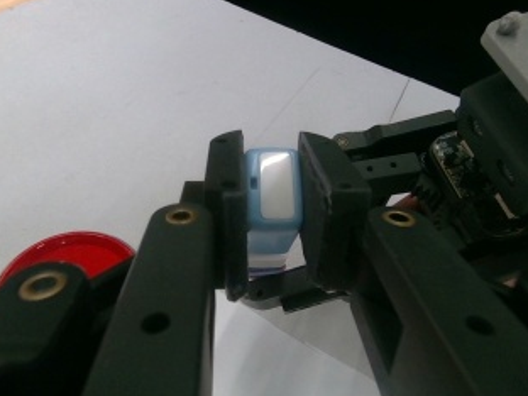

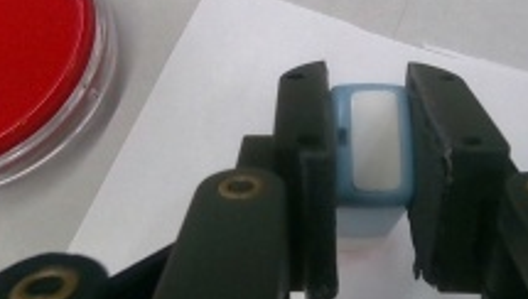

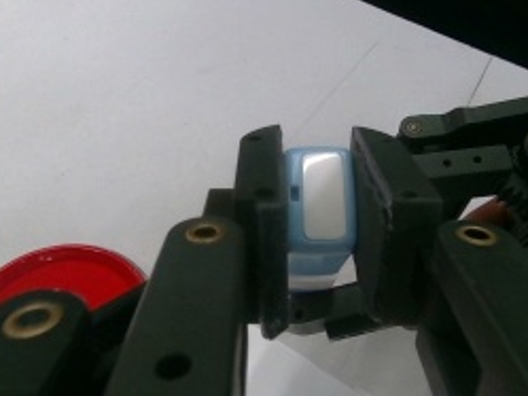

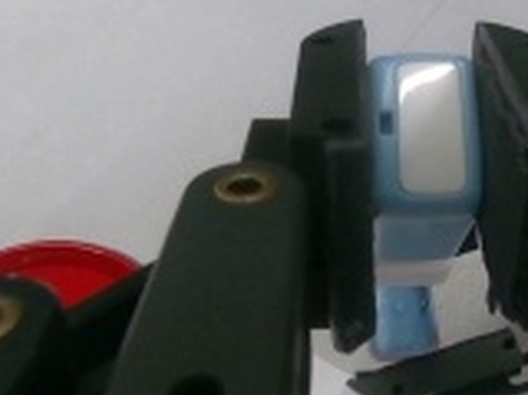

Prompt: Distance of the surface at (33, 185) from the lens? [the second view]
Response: 15.0 cm

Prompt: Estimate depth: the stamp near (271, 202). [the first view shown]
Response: 10.5 cm

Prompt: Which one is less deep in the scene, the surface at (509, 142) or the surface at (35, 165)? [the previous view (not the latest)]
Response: the surface at (509, 142)

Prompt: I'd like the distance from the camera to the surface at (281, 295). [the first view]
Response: 14.3 cm

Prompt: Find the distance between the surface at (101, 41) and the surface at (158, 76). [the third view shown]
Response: 5.6 cm

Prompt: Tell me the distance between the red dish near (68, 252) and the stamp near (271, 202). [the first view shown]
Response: 14.8 cm

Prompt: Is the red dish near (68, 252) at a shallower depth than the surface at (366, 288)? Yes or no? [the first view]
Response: no

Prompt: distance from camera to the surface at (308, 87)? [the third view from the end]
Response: 10.8 cm

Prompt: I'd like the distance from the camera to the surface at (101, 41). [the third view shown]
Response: 33.8 cm

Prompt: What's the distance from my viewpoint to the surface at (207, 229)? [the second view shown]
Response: 7.2 cm

